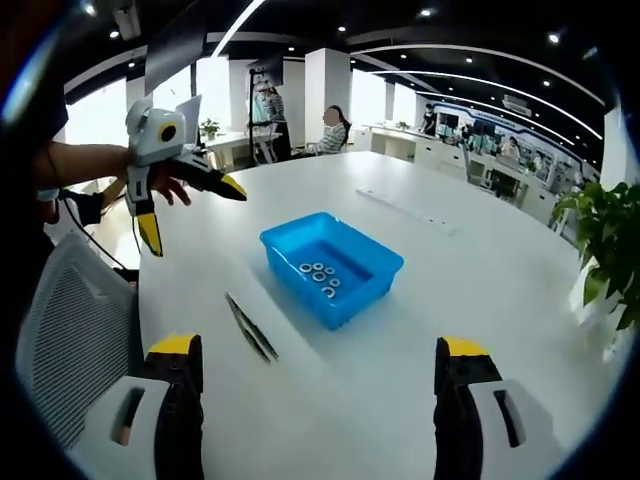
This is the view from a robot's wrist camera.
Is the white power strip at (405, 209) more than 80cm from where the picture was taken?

no

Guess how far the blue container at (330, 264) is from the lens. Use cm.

Seen from the camera, the blue container at (330, 264) lies at a depth of 31.6cm.

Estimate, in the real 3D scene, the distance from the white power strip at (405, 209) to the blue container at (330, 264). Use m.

The straight-line distance between the white power strip at (405, 209) and the blue container at (330, 264) is 0.290m.

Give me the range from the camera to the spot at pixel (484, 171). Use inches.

The camera sees the spot at pixel (484, 171) at a depth of 83.2in.

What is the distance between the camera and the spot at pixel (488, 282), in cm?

Measured from the camera, the spot at pixel (488, 282) is 27.9cm away.

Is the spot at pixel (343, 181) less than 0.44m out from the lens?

no

